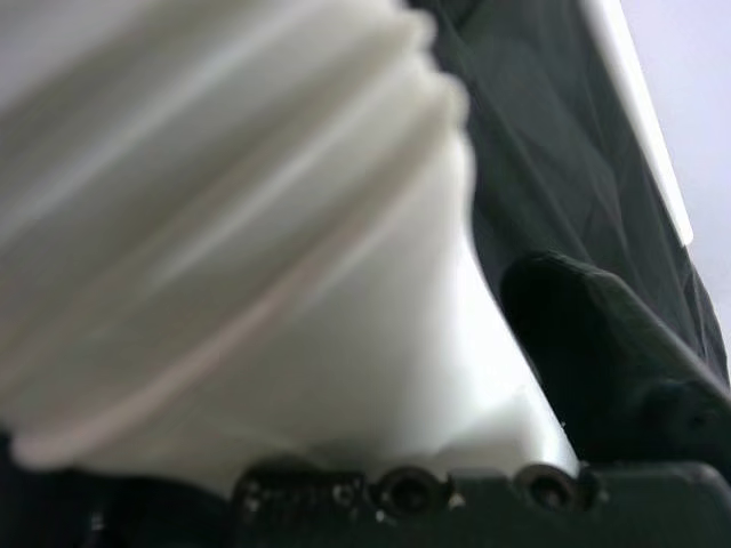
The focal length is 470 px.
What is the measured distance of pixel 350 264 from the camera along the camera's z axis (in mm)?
64

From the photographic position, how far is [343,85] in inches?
2.56

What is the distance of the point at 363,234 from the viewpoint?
0.209ft

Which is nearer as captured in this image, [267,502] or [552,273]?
[267,502]

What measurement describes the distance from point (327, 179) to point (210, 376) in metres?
0.031

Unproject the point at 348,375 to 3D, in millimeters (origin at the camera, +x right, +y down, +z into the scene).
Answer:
(-3, 15, 66)

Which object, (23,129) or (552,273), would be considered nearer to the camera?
(23,129)

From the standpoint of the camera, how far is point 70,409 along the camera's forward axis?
60 millimetres

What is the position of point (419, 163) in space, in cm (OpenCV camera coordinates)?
(0.7, -1.5, 6.5)

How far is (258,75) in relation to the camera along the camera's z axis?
2.44 inches

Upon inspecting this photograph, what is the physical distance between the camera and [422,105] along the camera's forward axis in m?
0.065

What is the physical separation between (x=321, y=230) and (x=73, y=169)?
0.031 meters

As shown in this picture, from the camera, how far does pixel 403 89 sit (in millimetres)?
65

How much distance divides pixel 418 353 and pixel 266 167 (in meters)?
0.034

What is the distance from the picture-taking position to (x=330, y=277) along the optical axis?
0.208 ft

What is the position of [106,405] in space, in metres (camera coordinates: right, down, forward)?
(-0.035, 0.018, 0.060)

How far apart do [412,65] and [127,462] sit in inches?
2.66

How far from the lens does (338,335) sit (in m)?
0.065

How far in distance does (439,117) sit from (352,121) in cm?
1.2
